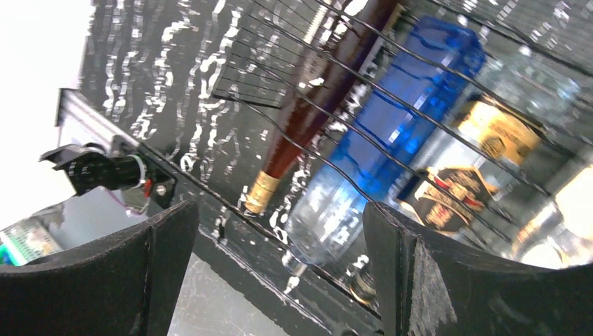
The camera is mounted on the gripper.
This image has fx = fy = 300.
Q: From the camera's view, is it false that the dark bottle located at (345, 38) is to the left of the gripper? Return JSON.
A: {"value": "yes"}
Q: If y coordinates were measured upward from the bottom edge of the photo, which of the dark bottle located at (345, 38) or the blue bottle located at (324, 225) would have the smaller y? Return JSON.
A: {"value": "the blue bottle"}
